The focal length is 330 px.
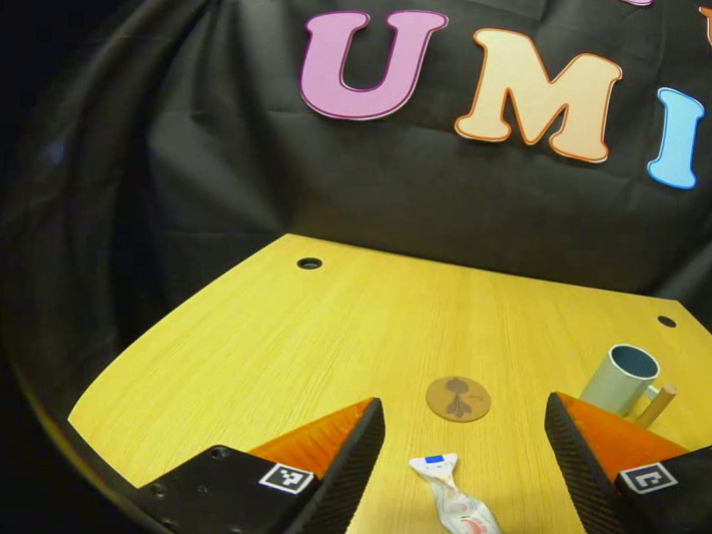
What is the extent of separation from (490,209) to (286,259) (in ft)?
1.512

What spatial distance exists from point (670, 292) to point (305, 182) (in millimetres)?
1032

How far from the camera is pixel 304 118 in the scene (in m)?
0.650

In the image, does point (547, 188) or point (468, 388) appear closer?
point (468, 388)

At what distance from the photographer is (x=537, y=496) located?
0.213m

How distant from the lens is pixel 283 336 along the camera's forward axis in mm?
471

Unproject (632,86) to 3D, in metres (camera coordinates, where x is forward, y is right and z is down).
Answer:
(0.401, 0.555, -0.480)

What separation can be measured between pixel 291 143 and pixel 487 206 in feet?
1.560

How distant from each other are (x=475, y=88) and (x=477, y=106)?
46mm

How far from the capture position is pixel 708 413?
0.222 metres

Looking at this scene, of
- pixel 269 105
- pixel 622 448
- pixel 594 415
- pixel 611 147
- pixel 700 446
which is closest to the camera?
pixel 622 448

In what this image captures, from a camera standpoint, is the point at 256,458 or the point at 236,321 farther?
the point at 236,321

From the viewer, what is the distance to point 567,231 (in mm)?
606

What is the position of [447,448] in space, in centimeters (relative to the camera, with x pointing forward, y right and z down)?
(29.6, 8.2, 23.1)

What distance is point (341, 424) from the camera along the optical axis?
0.395 ft

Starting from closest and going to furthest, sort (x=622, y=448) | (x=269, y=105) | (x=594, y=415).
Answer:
(x=622, y=448)
(x=594, y=415)
(x=269, y=105)

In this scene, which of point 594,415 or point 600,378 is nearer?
point 594,415

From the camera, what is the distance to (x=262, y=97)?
0.640 m

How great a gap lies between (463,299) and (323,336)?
287 millimetres

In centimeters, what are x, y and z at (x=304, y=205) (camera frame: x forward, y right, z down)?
(76.0, -13.0, -16.2)

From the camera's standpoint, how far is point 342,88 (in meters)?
0.592

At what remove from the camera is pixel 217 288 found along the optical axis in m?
0.574

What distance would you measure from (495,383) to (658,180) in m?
0.657
